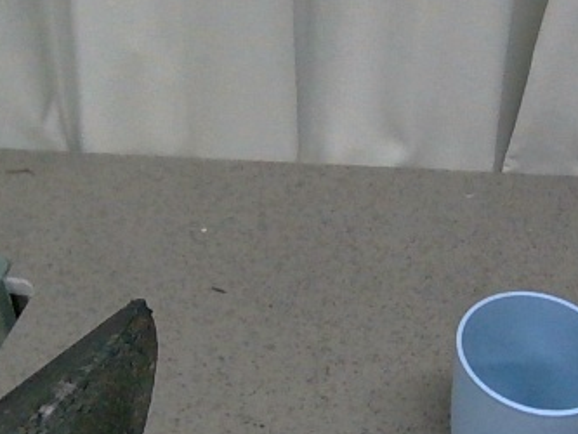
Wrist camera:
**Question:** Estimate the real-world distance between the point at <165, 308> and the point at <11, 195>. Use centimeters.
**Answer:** 21.3 centimetres

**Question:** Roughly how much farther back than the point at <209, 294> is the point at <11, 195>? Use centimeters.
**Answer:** 11.3 centimetres

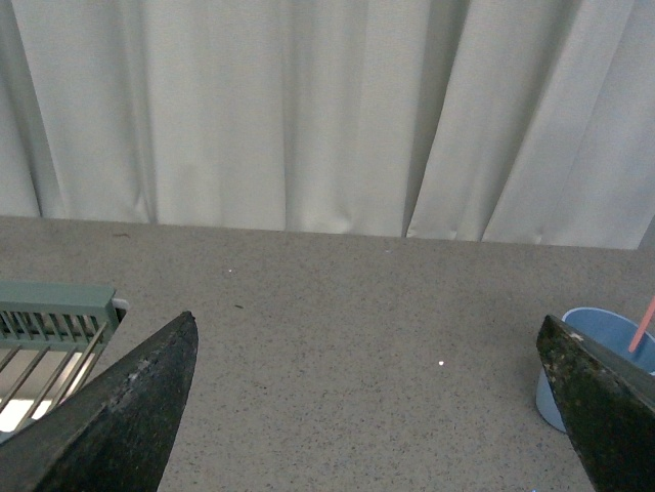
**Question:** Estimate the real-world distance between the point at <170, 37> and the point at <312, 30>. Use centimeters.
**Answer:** 17.9 centimetres

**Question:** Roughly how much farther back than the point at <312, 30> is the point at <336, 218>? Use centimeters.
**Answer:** 14.5 centimetres

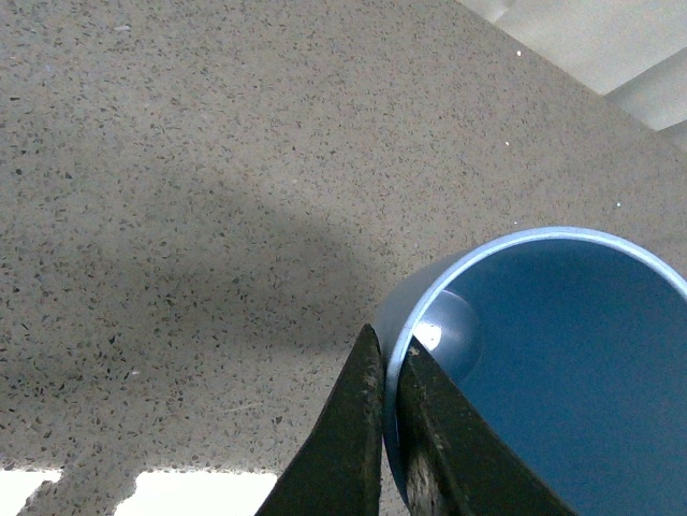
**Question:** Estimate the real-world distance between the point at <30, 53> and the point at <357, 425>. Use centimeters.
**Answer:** 23.4 centimetres

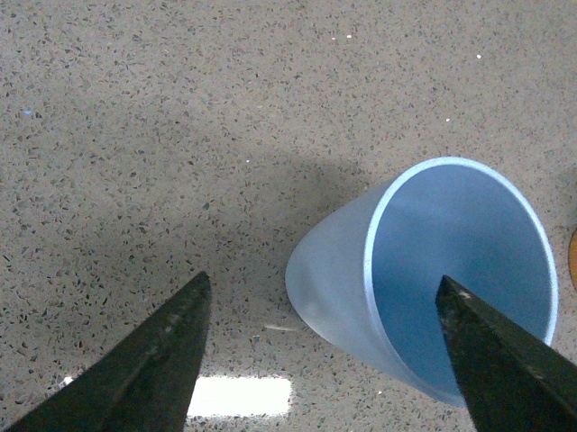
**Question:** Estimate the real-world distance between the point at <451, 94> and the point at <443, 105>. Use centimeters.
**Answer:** 1.5 centimetres

